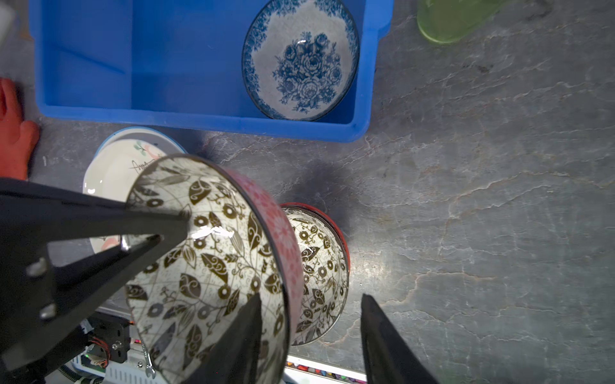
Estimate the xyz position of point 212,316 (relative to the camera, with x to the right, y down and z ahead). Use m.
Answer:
(-0.065, 0.082, 0.143)

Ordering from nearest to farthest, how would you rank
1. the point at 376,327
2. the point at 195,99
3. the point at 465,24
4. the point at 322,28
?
1. the point at 376,327
2. the point at 465,24
3. the point at 322,28
4. the point at 195,99

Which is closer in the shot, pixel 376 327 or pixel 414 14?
pixel 376 327

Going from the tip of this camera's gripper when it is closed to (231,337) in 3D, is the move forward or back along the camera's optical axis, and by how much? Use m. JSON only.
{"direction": "back", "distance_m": 0.018}

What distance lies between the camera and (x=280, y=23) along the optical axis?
0.224 m

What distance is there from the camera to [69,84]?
258 millimetres

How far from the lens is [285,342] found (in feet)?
0.270

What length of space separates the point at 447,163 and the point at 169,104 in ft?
1.220

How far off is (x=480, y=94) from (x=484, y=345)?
0.263 m

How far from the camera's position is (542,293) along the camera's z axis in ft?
0.755

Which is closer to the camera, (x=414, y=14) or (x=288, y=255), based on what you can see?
(x=288, y=255)

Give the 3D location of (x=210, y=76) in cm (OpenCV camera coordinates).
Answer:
(-13.6, -13.8, 29.3)

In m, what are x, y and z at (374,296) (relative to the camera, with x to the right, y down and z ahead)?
(0.080, 0.130, 0.270)

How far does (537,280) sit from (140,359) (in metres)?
0.576

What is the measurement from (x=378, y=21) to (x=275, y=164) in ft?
0.600

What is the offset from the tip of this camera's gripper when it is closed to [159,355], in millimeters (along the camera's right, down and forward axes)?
(-85, 41, 29)

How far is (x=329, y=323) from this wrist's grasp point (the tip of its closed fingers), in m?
0.122

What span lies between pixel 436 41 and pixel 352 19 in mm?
105

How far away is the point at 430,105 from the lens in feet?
0.789

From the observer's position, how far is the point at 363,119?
0.163 m

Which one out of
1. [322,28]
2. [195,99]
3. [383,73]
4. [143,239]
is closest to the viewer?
[143,239]

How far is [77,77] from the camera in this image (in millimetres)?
265

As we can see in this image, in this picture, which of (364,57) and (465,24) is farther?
(465,24)

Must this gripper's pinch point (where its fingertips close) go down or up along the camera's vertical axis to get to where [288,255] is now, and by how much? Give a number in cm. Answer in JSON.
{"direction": "up", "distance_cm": 2.4}

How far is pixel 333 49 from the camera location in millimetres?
233

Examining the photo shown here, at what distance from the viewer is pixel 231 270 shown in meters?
0.152

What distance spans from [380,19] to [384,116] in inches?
4.30
